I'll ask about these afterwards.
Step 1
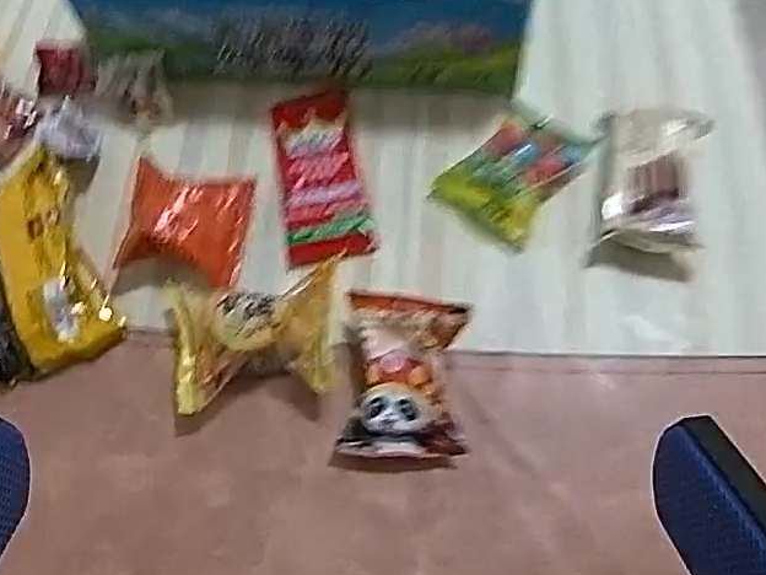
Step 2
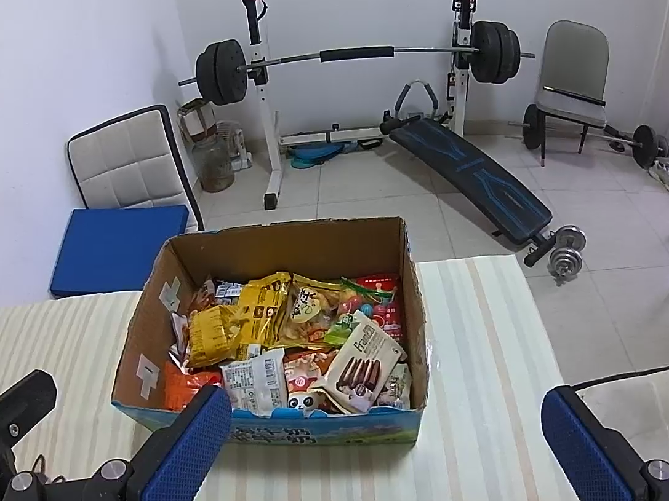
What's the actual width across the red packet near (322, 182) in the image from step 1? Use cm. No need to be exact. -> It measures about 6 cm.
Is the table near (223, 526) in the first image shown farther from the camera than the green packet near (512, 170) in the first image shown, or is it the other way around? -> My answer is the green packet.
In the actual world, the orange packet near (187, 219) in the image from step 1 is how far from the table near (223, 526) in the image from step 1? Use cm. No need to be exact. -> roughly 22 cm
